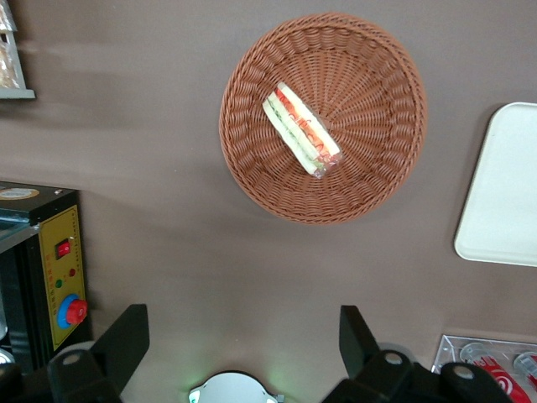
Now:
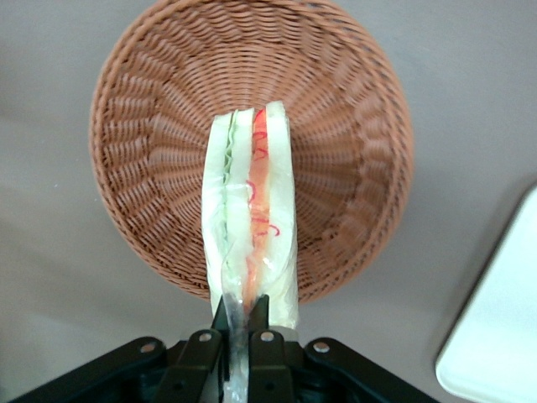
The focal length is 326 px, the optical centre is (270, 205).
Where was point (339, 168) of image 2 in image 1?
[378, 121]
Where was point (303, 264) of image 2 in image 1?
[363, 188]
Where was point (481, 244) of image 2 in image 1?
[469, 156]
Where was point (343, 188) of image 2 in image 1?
[382, 134]
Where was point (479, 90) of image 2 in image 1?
[453, 60]
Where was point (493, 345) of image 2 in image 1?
[487, 221]
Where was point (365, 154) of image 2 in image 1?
[393, 110]
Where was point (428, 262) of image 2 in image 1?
[439, 174]
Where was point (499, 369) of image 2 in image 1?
[493, 237]
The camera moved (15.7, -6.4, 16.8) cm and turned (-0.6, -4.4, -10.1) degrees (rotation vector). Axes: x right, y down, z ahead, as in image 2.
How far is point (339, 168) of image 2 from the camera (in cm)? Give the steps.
Match in image 1: (378, 121)
Lens distortion: small
Corrected for the turn = (378, 121) rotated by (0.6, 4.4, 10.1) degrees = (421, 138)
Parallax in x = 421 − 339 = 82 px
Pixels from centre = 421 − 270 = 151 px
Depth = (focal length × move right − pixels from centre × move ahead) ÷ parallax = (326 × 15.7 − 151 × 16.8) ÷ 82 = (5118.2 − 2536.8) ÷ 82 = 2581.4 ÷ 82 = 31.5 cm
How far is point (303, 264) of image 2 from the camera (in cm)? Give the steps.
Match in image 1: (363, 188)
Lens distortion: small
Corrected for the turn = (363, 188) rotated by (0.6, 4.4, 10.1) degrees = (393, 203)
Parallax in x = 393 − 303 = 90 px
Pixels from centre = 393 − 270 = 123 px
Depth = (focal length × move right − pixels from centre × move ahead) ÷ parallax = (326 × 15.7 − 123 × 16.8) ÷ 90 = (5118.2 − 2066.4) ÷ 90 = 3051.8 ÷ 90 = 33.9 cm
